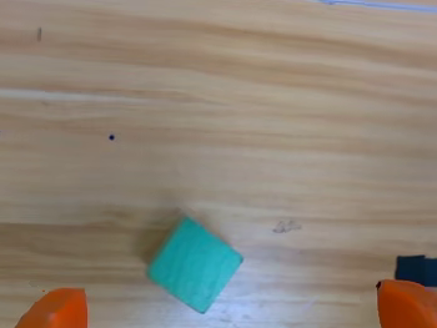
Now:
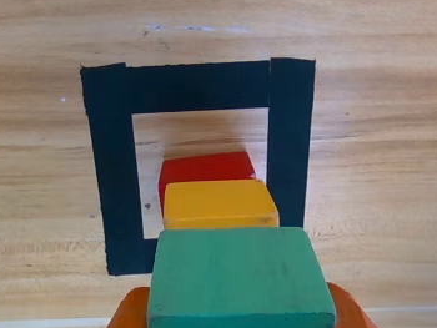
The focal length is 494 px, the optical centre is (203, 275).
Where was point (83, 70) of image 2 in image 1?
[398, 257]
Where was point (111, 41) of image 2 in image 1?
[419, 242]
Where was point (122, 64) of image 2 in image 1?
[423, 256]
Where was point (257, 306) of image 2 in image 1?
out of view
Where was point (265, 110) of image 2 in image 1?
out of view
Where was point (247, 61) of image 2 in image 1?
out of view
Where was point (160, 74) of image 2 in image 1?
out of view
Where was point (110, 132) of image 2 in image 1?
hidden
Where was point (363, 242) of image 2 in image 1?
out of view
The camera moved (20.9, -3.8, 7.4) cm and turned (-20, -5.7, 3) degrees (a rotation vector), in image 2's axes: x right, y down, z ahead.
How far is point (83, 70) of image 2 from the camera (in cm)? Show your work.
Same point in image 1: (398, 257)
Lens distortion: small
With the camera's turn undone = (398, 257) rotated by (20, 5.7, -3) degrees = (471, 55)
Shift in x = 471 - 83 = 388 px
Pixels from centre = 471 - 203 = 268 px
Depth = (focal length · move right - pixels from centre · move ahead) / shift = (494 · 20.9 - 268 · 7.4) / 388 = (10324.6 - 1983.2) / 388 = 8341.4 / 388 = 21.5 cm
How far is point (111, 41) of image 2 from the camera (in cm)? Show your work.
Same point in image 1: (419, 242)
Lens distortion: small
With the camera's turn undone = (419, 242) rotated by (20, 5.7, -3) degrees = (499, 35)
Shift in x = 499 - 111 = 388 px
Pixels from centre = 499 - 203 = 296 px
Depth = (focal length · move right - pixels from centre · move ahead) / shift = (494 · 20.9 - 296 · 7.4) / 388 = (10324.6 - 2190.4) / 388 = 8134.2 / 388 = 21.0 cm
